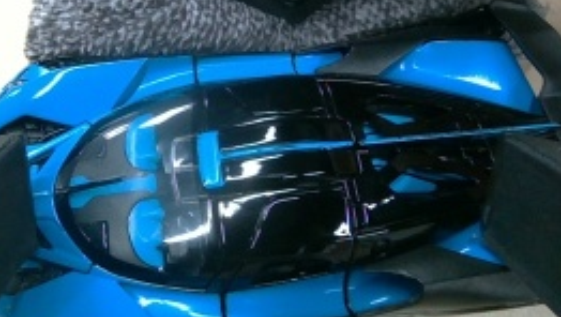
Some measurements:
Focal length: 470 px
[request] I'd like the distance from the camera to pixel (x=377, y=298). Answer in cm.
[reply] 9.3 centimeters
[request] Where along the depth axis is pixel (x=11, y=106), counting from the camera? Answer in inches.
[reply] 3.6 inches
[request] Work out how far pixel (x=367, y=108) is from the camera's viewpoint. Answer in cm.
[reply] 10.0 centimeters
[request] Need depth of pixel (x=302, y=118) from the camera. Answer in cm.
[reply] 9.3 centimeters
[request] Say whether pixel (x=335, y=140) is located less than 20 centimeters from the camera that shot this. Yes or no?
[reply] yes
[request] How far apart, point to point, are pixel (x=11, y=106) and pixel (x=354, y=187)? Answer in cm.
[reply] 7.3 centimeters
